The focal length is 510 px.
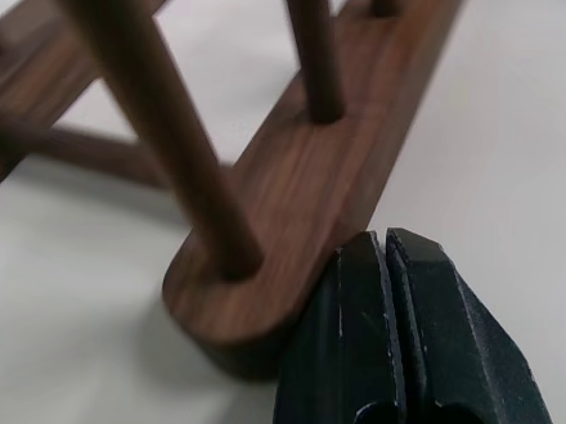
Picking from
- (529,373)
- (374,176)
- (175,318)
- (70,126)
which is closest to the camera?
(529,373)

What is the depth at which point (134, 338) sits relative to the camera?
108 millimetres

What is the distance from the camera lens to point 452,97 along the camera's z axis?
0.132 m

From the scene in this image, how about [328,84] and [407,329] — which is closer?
[407,329]

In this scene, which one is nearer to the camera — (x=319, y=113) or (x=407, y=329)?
(x=407, y=329)

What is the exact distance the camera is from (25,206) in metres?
0.136

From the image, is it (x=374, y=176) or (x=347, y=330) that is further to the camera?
(x=374, y=176)

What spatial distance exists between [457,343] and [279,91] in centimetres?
9.9

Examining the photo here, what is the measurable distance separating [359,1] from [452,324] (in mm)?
94

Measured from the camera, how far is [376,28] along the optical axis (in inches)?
4.70

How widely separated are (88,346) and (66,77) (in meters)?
0.080

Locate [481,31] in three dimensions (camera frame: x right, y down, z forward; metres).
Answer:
(0.060, -0.055, 0.146)

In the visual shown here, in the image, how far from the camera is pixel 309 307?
0.079m

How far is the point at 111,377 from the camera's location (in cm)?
10.5

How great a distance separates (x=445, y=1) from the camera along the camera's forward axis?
5.03 inches

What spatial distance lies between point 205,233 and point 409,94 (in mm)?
65

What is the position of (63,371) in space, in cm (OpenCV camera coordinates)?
(-4.4, 3.3, 10.8)

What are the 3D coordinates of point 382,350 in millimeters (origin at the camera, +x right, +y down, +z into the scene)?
(13, 17, 63)

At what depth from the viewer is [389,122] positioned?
10.4cm

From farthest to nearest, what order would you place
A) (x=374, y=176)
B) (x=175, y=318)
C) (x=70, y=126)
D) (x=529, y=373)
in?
1. (x=70, y=126)
2. (x=374, y=176)
3. (x=175, y=318)
4. (x=529, y=373)

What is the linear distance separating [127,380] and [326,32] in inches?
3.05

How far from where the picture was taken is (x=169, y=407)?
0.098 meters
